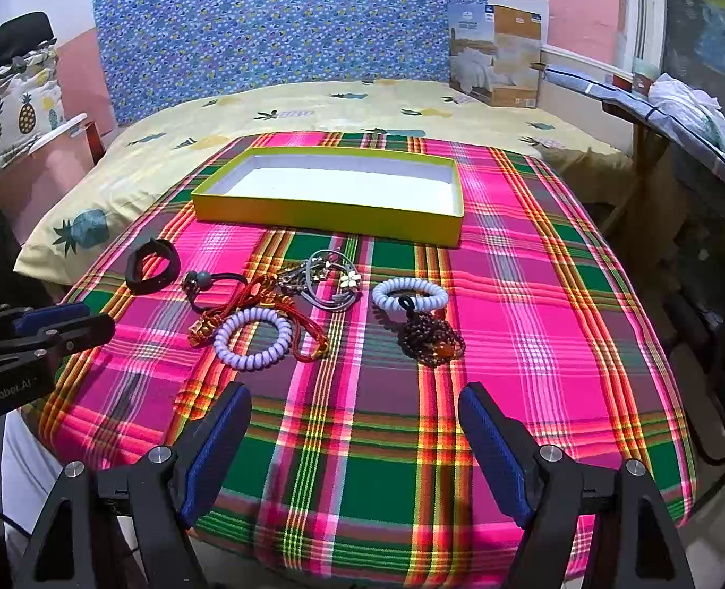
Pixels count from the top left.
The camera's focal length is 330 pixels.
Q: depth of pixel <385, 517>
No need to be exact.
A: 5 in
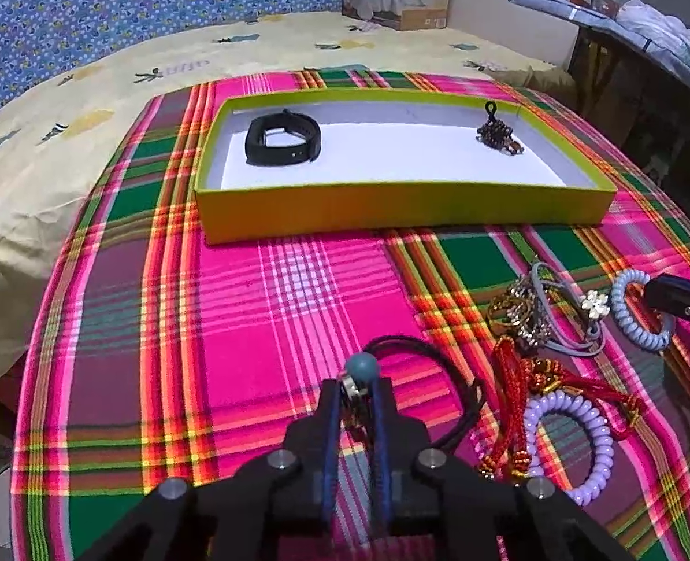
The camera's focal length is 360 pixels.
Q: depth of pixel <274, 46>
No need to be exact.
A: 33 in
